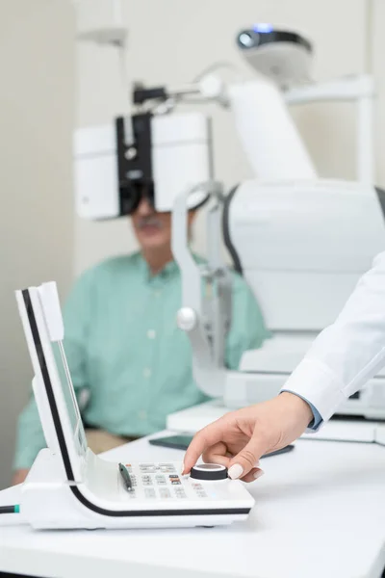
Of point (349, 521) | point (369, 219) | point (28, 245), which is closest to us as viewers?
point (349, 521)

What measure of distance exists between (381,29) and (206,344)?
1383mm

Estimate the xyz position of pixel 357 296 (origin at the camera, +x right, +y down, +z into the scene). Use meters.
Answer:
(0.25, 0.01, 1.08)

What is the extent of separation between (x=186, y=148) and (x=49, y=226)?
1.11 m

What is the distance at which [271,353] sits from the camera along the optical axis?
149 centimetres

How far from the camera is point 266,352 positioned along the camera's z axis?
1.49 m

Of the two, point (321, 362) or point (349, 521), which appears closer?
point (349, 521)

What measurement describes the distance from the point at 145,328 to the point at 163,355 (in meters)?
0.11

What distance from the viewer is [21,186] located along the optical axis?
2621mm

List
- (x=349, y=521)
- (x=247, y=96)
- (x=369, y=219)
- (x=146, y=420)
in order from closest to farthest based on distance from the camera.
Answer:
(x=349, y=521), (x=369, y=219), (x=247, y=96), (x=146, y=420)

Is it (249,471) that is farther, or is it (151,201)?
(151,201)

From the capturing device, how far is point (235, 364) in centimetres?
220

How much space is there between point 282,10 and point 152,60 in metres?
0.54

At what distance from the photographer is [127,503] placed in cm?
80

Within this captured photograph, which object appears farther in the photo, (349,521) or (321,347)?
(321,347)

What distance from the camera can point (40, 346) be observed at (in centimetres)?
77

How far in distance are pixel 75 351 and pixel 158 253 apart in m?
0.41

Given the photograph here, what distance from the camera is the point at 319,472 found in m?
1.10

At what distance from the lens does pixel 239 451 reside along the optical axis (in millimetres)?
1025

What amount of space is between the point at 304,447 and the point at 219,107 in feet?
5.37

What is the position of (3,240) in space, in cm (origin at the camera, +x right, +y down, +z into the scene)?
(-66, -17, 253)

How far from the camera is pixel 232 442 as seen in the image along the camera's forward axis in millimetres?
1020

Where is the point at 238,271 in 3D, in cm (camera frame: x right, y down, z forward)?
(10, -4, 157)
